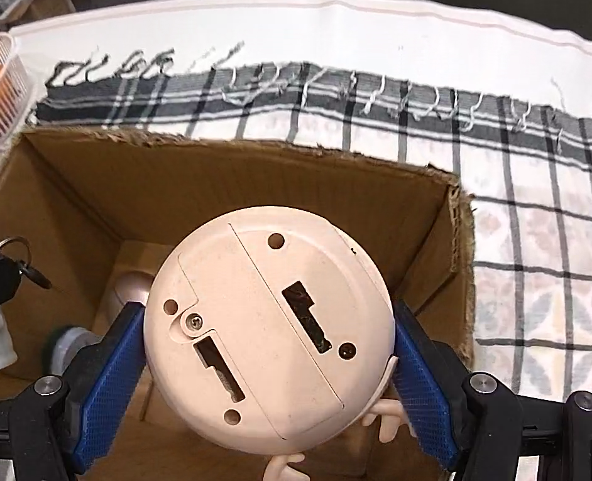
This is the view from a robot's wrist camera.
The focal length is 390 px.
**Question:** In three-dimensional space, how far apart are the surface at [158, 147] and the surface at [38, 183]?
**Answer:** 3.9 inches

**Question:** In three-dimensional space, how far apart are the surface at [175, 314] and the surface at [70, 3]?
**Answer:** 73.9 inches

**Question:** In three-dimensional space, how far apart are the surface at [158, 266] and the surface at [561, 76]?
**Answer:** 19.6 inches

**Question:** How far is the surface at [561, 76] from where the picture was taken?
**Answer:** 14.5 inches

